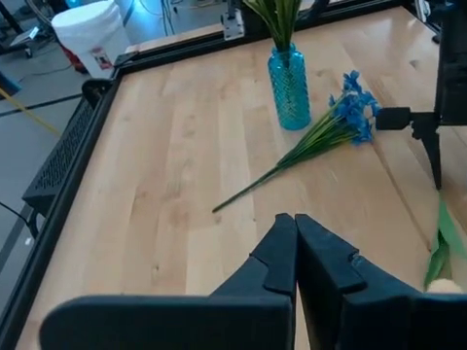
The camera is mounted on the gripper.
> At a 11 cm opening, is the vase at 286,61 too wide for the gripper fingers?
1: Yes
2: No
2: No
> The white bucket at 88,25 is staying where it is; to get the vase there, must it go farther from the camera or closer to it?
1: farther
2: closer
1: farther
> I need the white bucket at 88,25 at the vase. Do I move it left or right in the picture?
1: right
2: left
1: right
